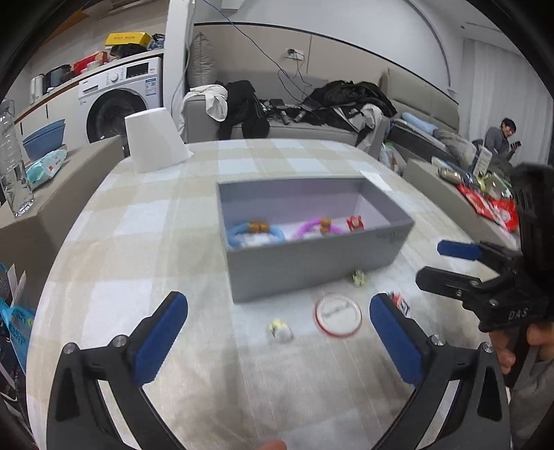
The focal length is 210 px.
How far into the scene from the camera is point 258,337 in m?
0.15

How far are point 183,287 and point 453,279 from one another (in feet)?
0.71

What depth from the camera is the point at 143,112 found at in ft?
1.03

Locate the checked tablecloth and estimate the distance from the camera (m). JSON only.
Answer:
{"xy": [156, 242], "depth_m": 0.214}

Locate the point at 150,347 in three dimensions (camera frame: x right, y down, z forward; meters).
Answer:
(-0.049, 0.043, 0.063)

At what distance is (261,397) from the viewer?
0.11 m

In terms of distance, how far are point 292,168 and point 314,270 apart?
278mm

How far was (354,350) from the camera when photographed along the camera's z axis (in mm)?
145

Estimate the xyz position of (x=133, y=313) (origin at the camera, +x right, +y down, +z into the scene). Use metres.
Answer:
(-0.125, 0.067, 0.146)

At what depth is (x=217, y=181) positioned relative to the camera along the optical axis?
1.097 feet

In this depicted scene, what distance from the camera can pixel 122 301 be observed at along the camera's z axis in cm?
15.1

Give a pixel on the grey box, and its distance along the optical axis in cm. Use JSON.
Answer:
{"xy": [312, 256], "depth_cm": 15.8}

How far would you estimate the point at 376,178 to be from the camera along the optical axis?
1.378ft

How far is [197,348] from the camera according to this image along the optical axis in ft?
0.45

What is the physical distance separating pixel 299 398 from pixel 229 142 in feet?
1.79

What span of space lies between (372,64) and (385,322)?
2.44m

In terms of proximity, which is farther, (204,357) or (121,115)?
(121,115)

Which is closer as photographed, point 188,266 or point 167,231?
point 188,266

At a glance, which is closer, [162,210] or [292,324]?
[292,324]
